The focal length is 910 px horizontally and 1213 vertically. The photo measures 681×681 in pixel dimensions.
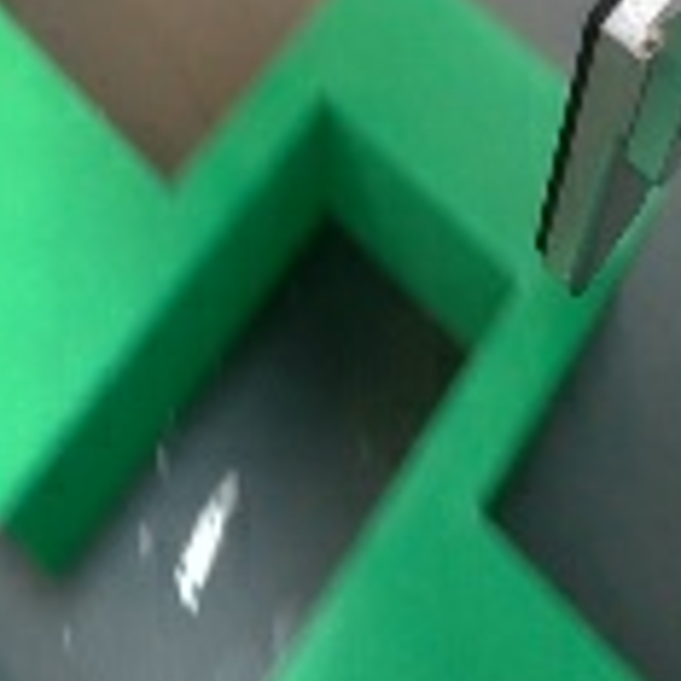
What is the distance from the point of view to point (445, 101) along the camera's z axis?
153 millimetres

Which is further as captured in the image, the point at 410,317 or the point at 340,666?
the point at 410,317

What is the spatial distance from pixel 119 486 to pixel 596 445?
0.09 meters

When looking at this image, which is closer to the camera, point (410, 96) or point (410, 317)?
point (410, 96)

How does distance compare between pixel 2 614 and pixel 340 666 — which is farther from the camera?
pixel 2 614

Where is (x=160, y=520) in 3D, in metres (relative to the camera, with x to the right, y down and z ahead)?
(-0.032, 0.024, 0.163)

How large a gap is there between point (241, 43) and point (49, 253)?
6.6 cm

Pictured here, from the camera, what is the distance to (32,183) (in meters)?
0.15

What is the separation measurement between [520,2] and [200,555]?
111 mm

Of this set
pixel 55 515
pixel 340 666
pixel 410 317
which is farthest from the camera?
pixel 410 317

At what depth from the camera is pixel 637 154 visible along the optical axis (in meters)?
0.12

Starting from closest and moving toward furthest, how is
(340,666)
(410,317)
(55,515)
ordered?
1. (340,666)
2. (55,515)
3. (410,317)

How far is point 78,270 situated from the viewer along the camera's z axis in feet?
0.47

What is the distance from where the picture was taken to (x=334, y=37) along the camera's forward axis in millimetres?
157

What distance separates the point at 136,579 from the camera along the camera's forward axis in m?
0.16

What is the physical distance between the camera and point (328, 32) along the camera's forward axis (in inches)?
6.19

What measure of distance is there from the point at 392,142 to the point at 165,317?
0.04 m

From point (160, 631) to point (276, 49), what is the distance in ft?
0.30

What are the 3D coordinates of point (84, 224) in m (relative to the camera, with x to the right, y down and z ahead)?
(-0.042, -0.014, 0.146)

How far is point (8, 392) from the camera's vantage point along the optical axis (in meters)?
0.14

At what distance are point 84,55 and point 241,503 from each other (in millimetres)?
83

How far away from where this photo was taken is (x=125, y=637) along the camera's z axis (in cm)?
15.7

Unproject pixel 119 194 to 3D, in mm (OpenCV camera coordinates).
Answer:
(-36, -18, 148)
